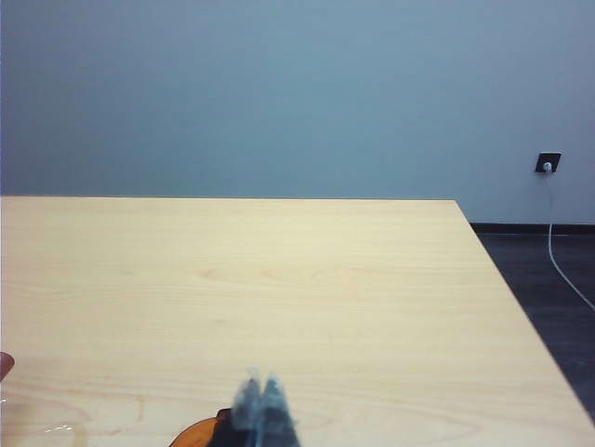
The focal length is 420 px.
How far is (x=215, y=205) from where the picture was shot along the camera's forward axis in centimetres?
64.8

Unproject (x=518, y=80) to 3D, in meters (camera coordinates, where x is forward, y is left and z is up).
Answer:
(1.683, -0.853, 0.560)

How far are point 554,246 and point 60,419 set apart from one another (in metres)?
2.137

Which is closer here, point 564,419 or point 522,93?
point 564,419

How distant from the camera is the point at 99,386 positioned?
0.363 meters

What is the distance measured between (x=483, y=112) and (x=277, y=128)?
85.1cm

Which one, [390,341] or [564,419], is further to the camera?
[390,341]

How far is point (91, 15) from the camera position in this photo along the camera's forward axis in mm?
1522

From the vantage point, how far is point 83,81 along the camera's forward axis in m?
1.641

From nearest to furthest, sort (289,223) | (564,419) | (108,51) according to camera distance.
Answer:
1. (564,419)
2. (289,223)
3. (108,51)

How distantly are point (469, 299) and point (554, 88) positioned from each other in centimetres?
161.0

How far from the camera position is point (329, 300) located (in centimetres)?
46.1

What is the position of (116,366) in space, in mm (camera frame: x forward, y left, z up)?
(382, 167, -129)

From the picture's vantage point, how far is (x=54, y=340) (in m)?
0.409

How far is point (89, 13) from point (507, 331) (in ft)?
5.559

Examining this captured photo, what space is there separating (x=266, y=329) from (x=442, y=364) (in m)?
0.168

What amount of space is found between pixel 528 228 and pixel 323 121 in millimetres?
1127

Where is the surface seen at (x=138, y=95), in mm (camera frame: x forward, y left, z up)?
(1673, 646, 498)

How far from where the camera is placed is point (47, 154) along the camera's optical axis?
5.884 feet

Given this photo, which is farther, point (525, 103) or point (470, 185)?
point (470, 185)

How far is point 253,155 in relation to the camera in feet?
5.941

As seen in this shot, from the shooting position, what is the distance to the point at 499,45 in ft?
5.288

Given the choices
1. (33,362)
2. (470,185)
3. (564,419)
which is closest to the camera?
(564,419)
